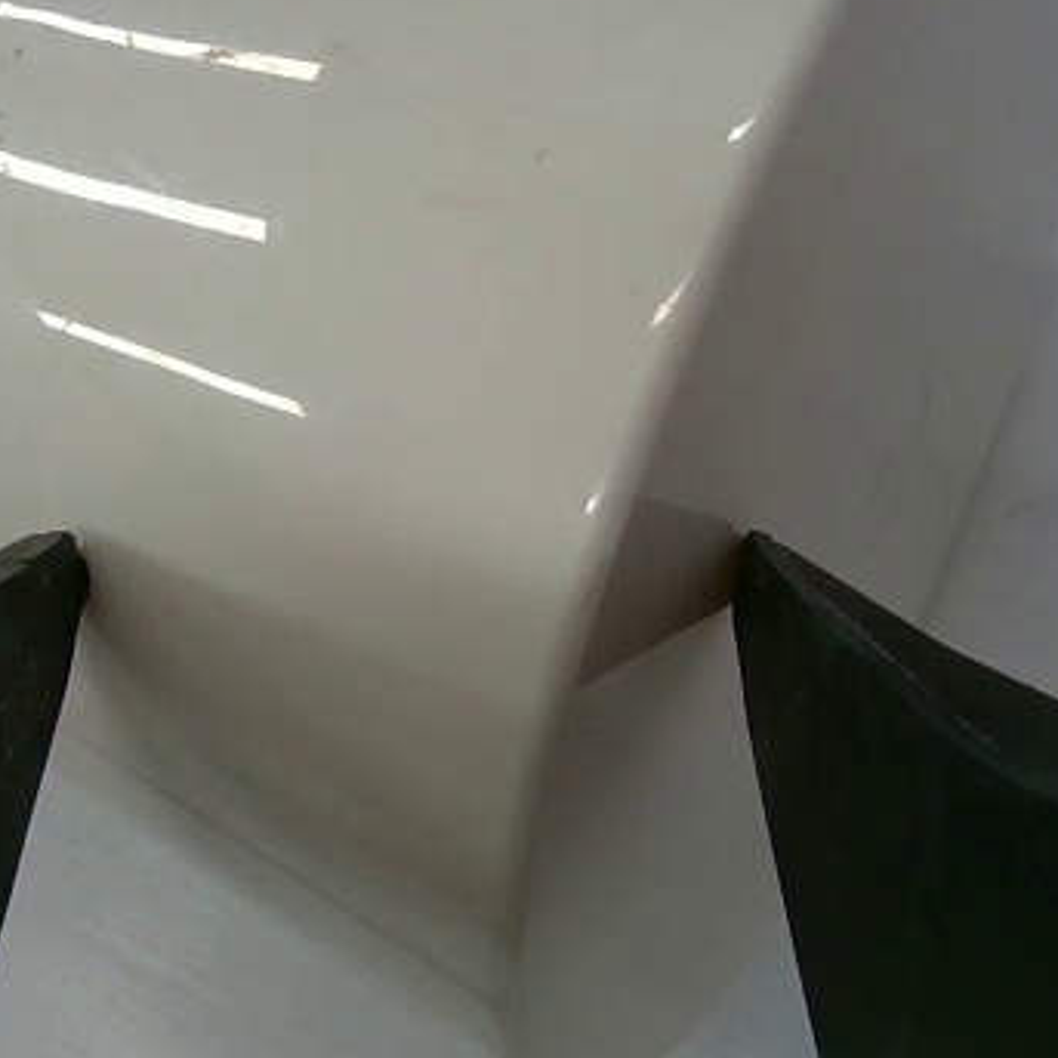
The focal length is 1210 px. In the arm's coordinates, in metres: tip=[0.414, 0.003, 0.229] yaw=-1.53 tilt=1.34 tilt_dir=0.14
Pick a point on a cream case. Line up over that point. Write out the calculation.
Cream case: at (399, 143)
Spot straight below the gripper: (406, 572)
Error right in the image ≈ 0.018 m
Error up in the image ≈ 0.028 m
Image right, in the arm's axes = (cos(yaw), sin(yaw)) = (cos(-1.53), sin(-1.53)) = (0.041, -0.999)
Image up, in the arm's axes = (-sin(yaw), cos(yaw)) = (0.999, 0.041)
Move = error right × image right + error up × image up = 0.018 × (0.041, -0.999) + 0.028 × (0.999, 0.041) = (0.029, -0.017) m
New position = tip + move = (0.414, 0.003) + (0.029, -0.017) = (0.443, -0.014) m
Distance to move = √(0.029² + (-0.017)²) = 0.034 m
Already lined up (within 0.02 m)? 0.034 ≥ 0.02, so no
